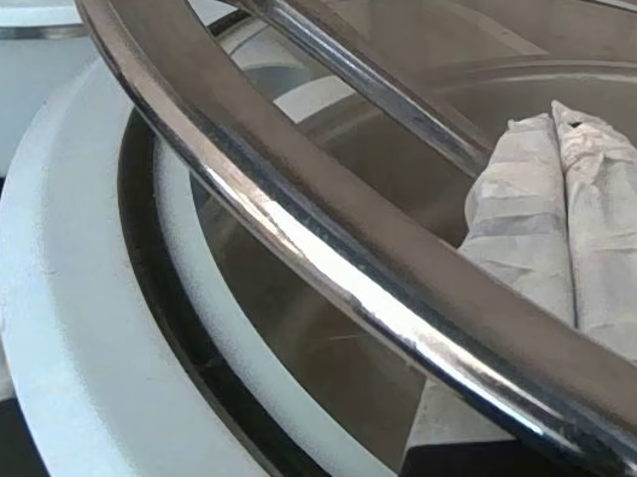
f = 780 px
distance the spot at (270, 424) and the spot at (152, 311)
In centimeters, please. It comes to 3.2 centimeters.
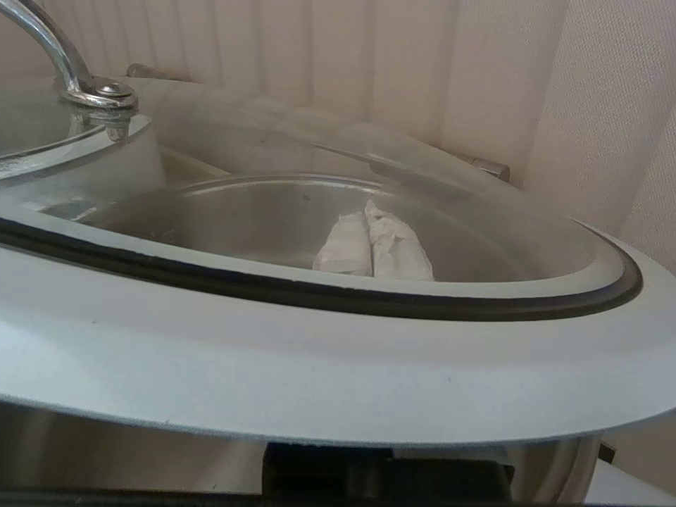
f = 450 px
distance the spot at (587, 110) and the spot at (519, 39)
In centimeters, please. It comes to 7.0 centimeters.
